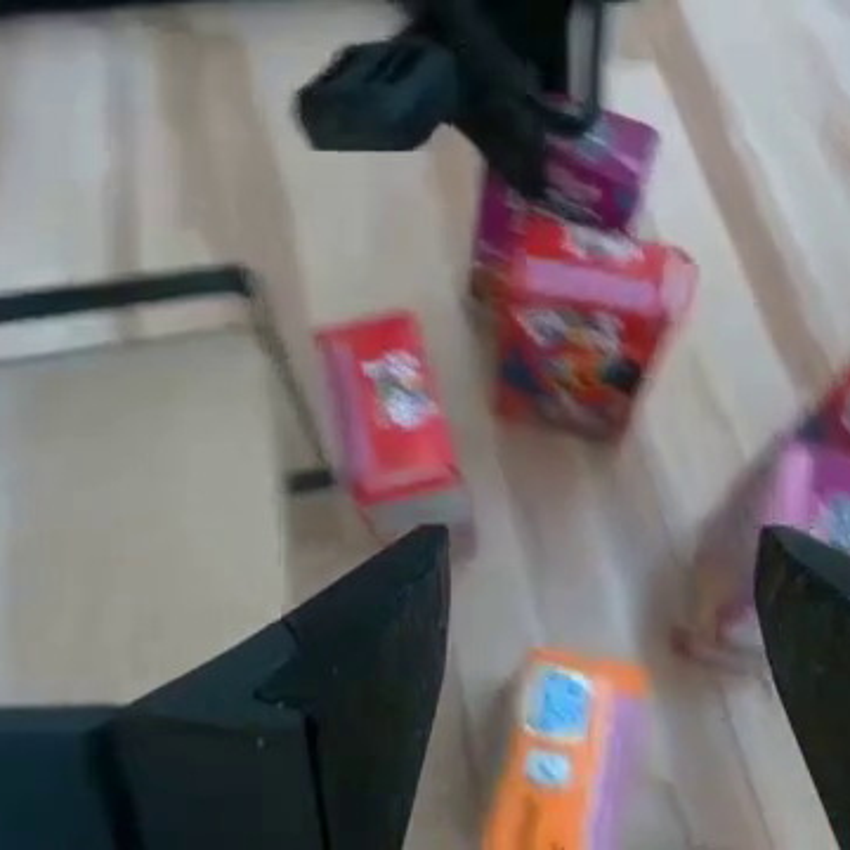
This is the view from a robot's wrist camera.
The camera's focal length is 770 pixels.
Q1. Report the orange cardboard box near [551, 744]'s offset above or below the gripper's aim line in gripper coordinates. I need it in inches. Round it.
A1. down: 5 inches

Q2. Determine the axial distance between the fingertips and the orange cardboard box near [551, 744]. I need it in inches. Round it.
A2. 4 inches

